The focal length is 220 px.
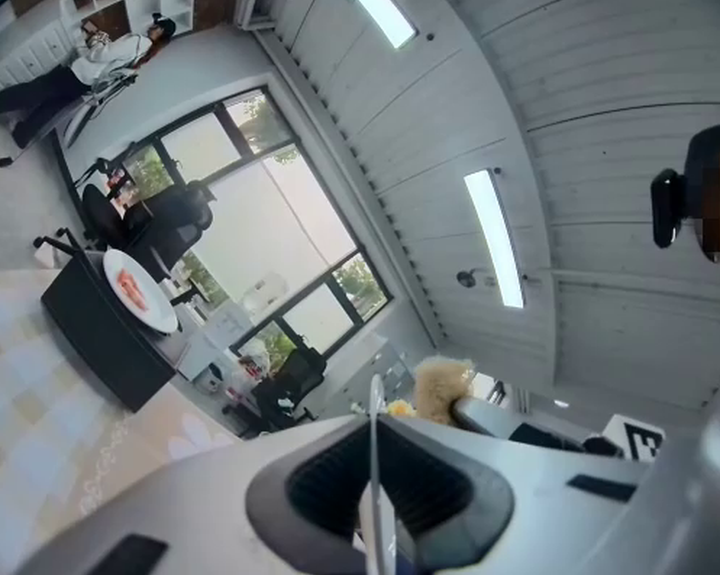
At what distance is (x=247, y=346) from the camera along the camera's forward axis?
232.2cm

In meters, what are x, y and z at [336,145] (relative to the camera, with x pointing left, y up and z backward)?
(0.296, 1.736, -2.452)

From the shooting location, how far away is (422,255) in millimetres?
2815

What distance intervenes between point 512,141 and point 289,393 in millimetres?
2859

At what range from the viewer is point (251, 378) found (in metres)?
1.944

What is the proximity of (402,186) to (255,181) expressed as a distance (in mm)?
1747

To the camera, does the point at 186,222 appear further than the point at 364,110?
No

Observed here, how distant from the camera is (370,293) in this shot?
10.673ft

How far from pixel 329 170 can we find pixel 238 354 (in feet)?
8.060

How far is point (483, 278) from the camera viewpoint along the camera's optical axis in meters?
2.245

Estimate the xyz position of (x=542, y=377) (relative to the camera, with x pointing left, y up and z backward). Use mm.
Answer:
(-2442, -1173, -2234)

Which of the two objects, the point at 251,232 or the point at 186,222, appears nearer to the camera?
the point at 186,222

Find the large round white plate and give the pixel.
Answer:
[377, 533]

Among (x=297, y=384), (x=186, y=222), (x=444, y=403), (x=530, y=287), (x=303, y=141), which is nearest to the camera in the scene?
(x=444, y=403)

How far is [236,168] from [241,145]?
1.072 feet

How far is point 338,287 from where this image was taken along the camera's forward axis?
298.1 centimetres

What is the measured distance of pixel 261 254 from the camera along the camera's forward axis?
2.527m

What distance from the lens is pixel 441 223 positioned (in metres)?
2.263
